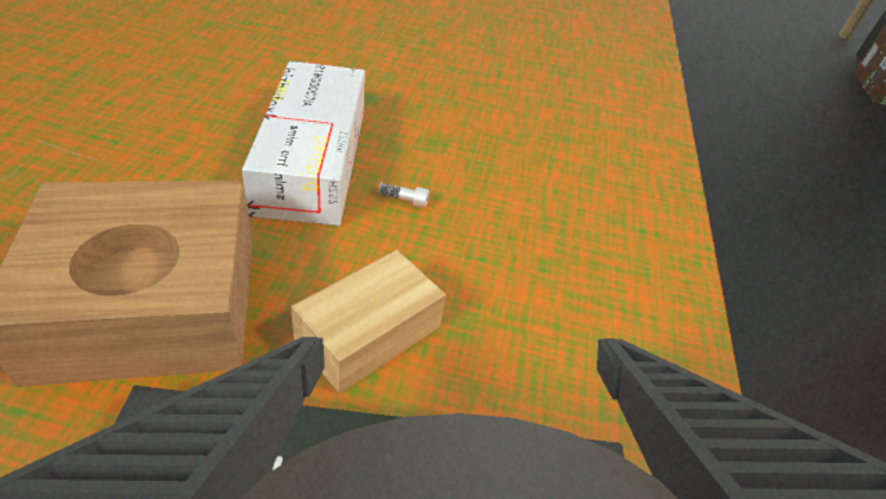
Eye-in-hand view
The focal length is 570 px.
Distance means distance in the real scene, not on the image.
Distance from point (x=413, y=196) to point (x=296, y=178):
2 inches
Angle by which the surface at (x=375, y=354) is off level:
90°
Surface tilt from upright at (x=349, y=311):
90°
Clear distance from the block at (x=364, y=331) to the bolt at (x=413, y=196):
2 inches
